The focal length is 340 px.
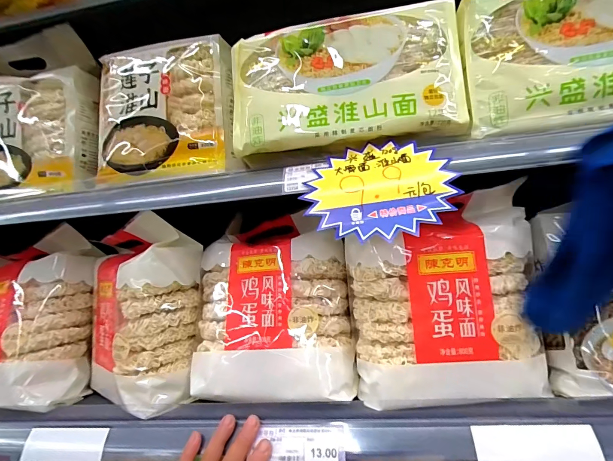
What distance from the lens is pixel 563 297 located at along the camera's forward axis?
303 mm

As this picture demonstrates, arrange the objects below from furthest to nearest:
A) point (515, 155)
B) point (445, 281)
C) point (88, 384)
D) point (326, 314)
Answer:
point (88, 384) > point (326, 314) > point (445, 281) > point (515, 155)

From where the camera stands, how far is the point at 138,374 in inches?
15.49

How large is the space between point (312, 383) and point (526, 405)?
0.206 m

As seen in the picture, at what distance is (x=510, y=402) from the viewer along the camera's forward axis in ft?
1.054

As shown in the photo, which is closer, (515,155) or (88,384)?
(515,155)

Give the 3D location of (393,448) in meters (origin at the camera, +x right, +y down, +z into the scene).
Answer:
(0.082, 0.205, 0.316)

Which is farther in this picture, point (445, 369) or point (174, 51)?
point (174, 51)

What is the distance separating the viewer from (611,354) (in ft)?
1.030

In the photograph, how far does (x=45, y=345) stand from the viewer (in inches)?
17.28

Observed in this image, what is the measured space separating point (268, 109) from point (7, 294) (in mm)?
430

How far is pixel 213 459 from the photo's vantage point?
326 millimetres

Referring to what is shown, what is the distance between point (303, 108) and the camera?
347 millimetres

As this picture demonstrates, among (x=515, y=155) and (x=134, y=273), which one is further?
(x=134, y=273)

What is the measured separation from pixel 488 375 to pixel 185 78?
48.5cm

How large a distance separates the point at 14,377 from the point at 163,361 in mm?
185

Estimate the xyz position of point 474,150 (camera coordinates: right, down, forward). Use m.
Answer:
(0.164, -0.078, 0.329)

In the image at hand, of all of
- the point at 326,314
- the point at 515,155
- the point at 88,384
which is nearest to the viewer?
the point at 515,155

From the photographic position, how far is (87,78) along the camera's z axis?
0.486m

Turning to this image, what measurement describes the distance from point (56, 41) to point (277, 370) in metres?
0.549

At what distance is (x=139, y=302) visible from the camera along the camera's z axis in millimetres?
402

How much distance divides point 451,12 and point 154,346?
0.492m

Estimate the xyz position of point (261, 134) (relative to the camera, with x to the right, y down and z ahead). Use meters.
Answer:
(-0.047, -0.100, 0.350)
